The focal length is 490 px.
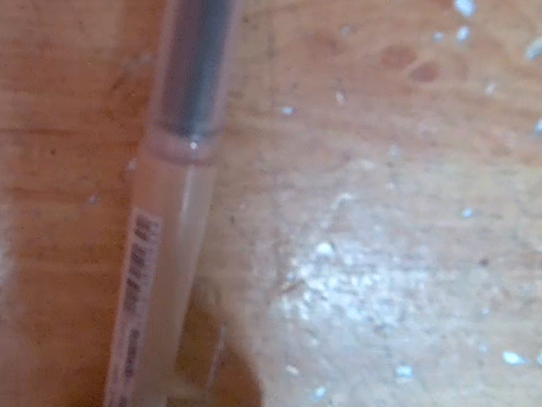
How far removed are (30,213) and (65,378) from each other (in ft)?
0.105

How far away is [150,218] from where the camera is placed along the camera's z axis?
72mm

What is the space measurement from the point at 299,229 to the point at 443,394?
4.6cm

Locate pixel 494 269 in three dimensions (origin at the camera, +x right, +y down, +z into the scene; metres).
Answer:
(0.038, 0.010, 0.101)

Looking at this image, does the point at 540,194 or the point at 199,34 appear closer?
the point at 199,34

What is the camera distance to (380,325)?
101 millimetres

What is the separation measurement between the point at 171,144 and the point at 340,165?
0.030 metres

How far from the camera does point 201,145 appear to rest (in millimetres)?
70

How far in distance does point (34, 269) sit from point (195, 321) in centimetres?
3.0

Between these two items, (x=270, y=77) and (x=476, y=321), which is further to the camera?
(x=476, y=321)

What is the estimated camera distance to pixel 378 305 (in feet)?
0.324

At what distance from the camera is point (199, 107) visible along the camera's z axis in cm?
6.8

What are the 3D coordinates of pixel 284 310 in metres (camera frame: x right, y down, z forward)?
(0.001, 0.018, 0.095)

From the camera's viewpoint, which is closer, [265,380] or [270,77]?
[270,77]

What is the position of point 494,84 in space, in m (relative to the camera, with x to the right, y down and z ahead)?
(0.034, -0.018, 0.087)

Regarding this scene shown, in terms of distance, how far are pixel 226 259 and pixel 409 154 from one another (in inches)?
1.35

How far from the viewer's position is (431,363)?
10.6cm

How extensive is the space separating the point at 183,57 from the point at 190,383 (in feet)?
0.194

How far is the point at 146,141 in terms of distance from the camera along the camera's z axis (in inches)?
2.74

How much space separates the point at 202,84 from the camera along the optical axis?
0.068 m

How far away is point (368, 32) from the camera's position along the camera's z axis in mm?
79
